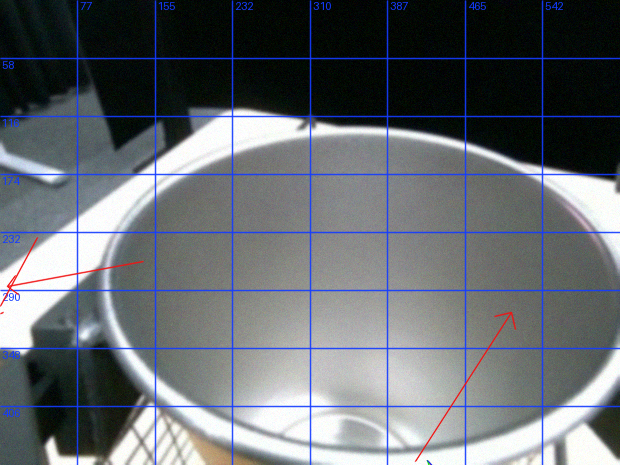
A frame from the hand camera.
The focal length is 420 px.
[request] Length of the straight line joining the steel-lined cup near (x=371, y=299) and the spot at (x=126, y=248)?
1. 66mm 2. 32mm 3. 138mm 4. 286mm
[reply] 1
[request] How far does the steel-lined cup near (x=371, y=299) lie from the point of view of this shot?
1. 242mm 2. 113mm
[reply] 2
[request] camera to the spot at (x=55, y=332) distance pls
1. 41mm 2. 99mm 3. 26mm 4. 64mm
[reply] 4
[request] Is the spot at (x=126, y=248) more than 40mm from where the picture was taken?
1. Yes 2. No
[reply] 1
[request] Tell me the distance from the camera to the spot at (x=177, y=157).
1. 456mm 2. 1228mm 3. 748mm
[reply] 1
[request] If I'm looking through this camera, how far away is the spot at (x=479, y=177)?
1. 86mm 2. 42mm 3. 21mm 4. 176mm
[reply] 1
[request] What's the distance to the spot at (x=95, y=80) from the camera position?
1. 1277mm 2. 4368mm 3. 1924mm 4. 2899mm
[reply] 1
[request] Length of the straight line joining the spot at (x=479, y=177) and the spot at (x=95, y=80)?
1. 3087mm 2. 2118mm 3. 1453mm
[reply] 3
